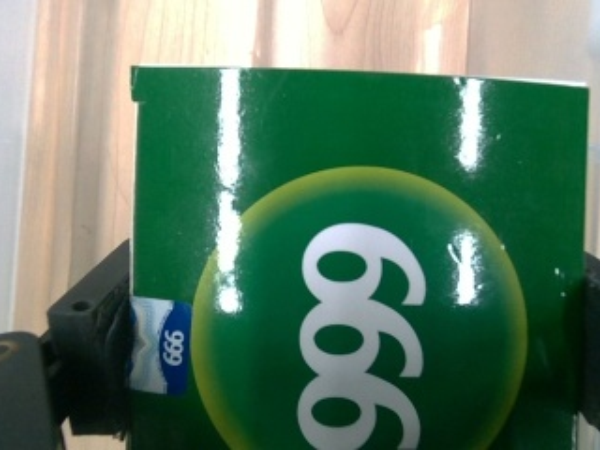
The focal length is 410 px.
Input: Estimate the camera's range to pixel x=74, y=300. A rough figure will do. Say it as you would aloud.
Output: Three inches.
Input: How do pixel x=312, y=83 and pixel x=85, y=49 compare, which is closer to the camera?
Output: Pixel x=312, y=83.
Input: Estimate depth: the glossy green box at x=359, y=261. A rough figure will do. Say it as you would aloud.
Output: Three inches.
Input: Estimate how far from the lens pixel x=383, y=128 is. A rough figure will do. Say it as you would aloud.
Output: Three inches.
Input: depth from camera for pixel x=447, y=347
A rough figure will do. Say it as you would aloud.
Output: Three inches.
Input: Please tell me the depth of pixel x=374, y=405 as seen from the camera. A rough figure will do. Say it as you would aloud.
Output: Three inches.
